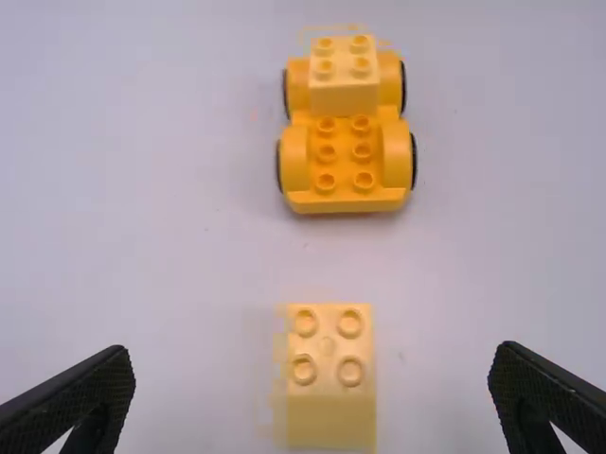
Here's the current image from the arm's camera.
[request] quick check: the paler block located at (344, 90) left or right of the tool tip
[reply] right
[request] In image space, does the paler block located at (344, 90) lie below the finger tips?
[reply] no
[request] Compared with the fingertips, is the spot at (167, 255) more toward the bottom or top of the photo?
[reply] top
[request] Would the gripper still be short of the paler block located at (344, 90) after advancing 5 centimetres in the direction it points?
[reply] yes
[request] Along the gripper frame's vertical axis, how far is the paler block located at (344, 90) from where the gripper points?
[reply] 5.7 centimetres up
